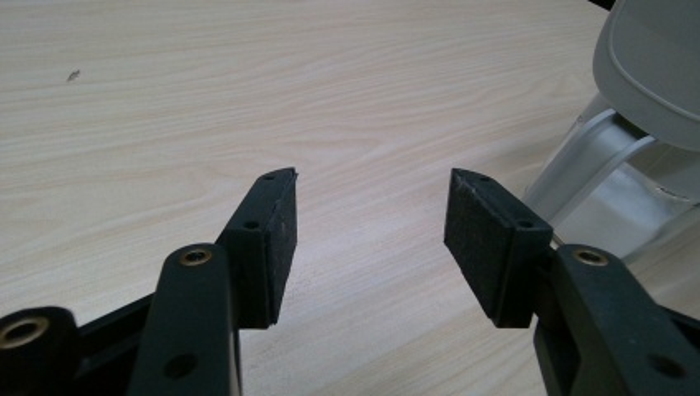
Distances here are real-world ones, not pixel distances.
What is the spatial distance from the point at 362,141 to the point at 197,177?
11.6 cm

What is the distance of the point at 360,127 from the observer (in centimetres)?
27.4

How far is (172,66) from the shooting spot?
0.961 ft

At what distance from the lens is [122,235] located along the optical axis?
0.189m

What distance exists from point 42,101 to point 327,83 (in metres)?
0.206

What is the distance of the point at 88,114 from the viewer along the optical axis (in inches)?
9.60

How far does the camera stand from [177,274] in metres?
0.068

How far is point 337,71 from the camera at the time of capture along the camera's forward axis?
321 mm

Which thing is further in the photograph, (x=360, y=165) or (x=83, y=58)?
(x=83, y=58)

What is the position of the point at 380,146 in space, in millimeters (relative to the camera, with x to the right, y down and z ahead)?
(22, -38, 263)

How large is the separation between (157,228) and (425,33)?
1.126 ft

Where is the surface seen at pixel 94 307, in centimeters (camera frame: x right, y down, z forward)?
(-11.7, 5.0, 16.3)

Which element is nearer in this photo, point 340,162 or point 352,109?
point 340,162

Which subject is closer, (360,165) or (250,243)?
(250,243)

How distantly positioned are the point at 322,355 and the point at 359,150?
5.60 inches

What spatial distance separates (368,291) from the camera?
0.614 ft

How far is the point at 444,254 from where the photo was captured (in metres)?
0.208

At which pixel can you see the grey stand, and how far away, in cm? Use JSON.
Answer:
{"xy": [652, 66], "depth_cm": 13.9}
